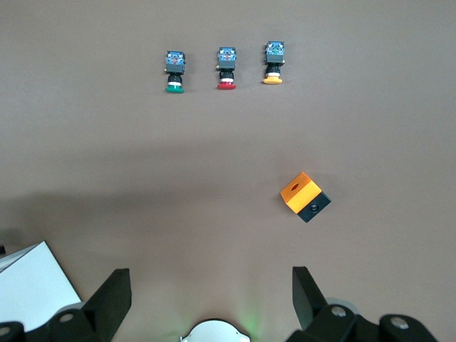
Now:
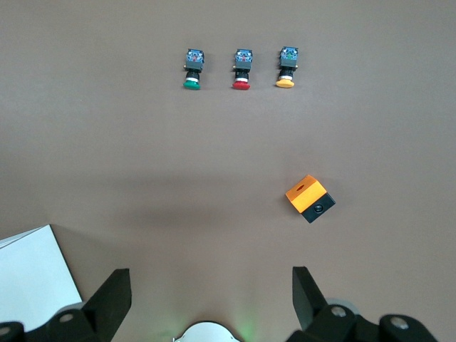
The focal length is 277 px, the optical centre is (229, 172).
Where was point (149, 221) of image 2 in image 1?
[145, 230]
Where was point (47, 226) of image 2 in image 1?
[42, 242]
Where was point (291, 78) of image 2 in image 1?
[279, 74]
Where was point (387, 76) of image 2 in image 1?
[379, 65]
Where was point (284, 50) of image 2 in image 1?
[269, 45]
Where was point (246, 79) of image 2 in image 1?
[232, 79]
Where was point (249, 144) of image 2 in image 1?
[240, 145]
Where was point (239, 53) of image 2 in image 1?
[221, 51]
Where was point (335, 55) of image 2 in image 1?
[323, 45]
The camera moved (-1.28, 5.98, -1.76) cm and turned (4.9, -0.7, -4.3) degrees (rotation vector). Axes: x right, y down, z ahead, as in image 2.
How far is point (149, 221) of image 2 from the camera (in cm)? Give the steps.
Match in image 1: (145, 230)
Lens distortion: small
Without the rotation = (145, 230) rotated by (-4.9, 0.7, 4.3) degrees = (142, 248)
Shift in y = 248 - 221 = 27 px
Pixels from centre = 248 - 172 = 76 px
Depth = (focal length · move down - pixels from centre · move ahead) / shift = (277 · 5.98 - 76 · (-1.76)) / 27 = (1656.46 - (-133.76)) / 27 = 1790.22 / 27 = 66.3 cm
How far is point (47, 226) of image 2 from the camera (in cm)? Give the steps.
Match in image 1: (42, 242)
Lens distortion: small
Without the rotation = (42, 242) rotated by (-4.9, 0.7, 4.3) degrees = (37, 253)
Shift in y = 253 - 226 = 27 px
Pixels from centre = 253 - 172 = 81 px
Depth = (focal length · move down - pixels from centre · move ahead) / shift = (277 · 5.98 - 81 · (-1.76)) / 27 = (1656.46 - (-142.56)) / 27 = 1799.02 / 27 = 66.6 cm
